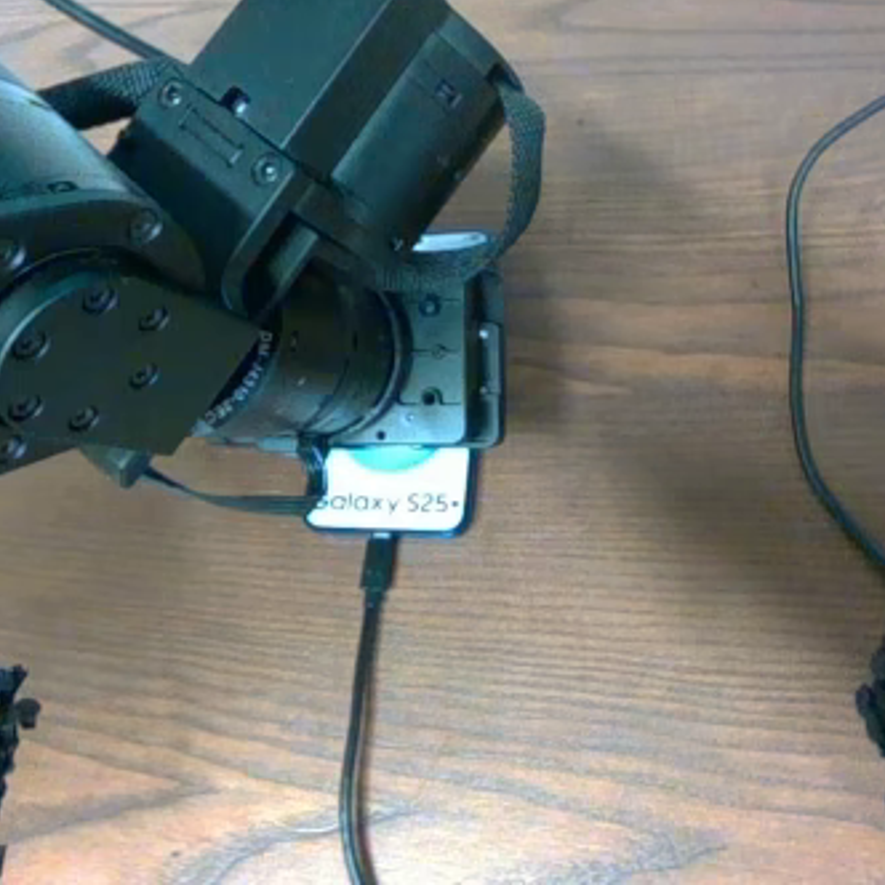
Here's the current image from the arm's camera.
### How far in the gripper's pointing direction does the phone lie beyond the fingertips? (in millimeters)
Approx. 258mm

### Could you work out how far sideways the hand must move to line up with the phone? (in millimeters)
Left by 7mm

